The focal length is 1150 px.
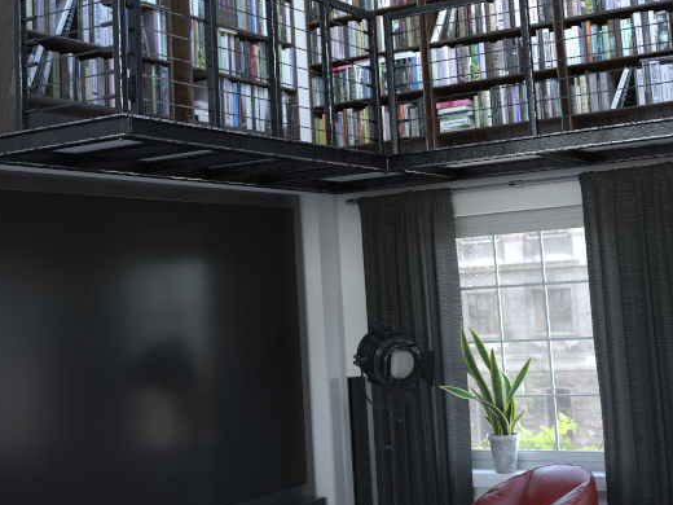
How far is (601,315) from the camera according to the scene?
6783 millimetres

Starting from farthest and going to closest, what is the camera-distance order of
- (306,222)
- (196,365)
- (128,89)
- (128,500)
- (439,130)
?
(306,222), (439,130), (196,365), (128,500), (128,89)

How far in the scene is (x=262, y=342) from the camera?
283 inches

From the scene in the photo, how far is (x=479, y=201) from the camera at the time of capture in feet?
23.9

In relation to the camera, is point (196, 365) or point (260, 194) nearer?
point (196, 365)

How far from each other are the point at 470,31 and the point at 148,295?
8.38 feet

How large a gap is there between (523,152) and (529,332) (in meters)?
1.54

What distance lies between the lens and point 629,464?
668 cm

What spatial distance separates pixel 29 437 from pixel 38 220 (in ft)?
3.36

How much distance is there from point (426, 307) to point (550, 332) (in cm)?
79

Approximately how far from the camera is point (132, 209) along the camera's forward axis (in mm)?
6258

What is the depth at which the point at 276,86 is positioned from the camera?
18.5ft

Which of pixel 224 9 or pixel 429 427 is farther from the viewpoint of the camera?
pixel 429 427

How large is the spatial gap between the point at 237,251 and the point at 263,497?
4.86ft

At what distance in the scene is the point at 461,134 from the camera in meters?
7.15

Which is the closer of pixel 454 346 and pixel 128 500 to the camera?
pixel 128 500

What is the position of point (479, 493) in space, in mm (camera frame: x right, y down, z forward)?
(891, 1488, 7293)

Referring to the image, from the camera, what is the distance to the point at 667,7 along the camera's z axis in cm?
651

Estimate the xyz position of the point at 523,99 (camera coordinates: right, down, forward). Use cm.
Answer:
(113, -92, 684)

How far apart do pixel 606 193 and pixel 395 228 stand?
144cm

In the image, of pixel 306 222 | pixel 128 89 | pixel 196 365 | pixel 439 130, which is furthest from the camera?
pixel 306 222

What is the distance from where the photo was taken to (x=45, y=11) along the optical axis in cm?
526

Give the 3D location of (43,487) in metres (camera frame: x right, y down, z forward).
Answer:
(-1.39, 1.10, 5.62)
